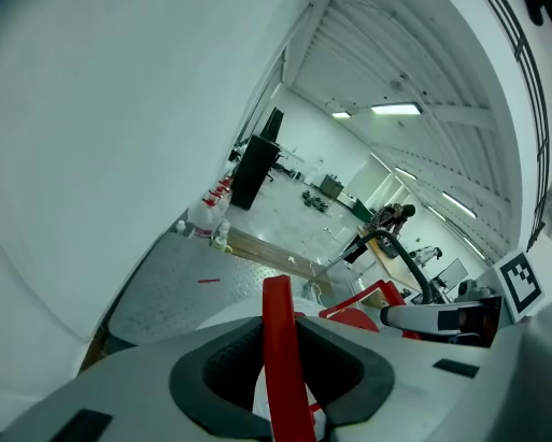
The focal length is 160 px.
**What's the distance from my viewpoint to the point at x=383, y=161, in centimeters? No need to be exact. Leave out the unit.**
564

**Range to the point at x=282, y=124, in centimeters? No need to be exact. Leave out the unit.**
520

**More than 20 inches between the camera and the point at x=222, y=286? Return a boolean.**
true

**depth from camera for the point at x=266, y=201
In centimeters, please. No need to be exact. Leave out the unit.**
316

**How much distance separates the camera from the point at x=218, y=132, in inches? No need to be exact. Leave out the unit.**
47

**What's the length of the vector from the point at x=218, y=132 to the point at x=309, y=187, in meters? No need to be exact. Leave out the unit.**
5.29

